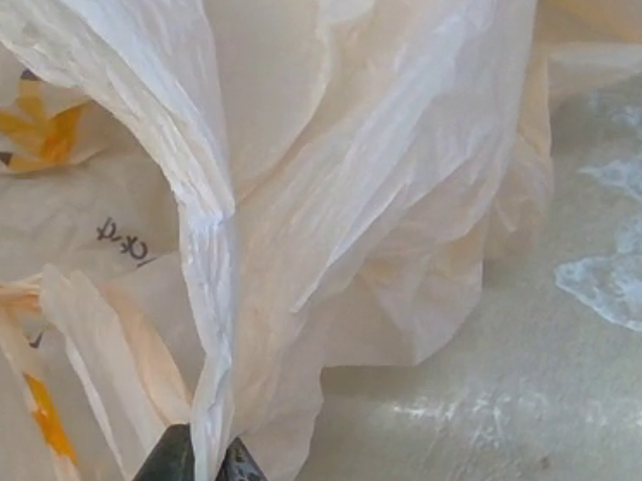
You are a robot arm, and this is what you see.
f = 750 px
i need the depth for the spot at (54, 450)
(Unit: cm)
Roughly 26.3cm from the viewpoint.
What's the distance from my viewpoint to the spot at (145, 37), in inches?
4.8in or so.
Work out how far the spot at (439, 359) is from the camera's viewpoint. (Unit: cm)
The spot at (439, 359) sits about 26.2cm away.
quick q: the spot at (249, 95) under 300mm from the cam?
yes
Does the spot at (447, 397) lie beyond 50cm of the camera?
no
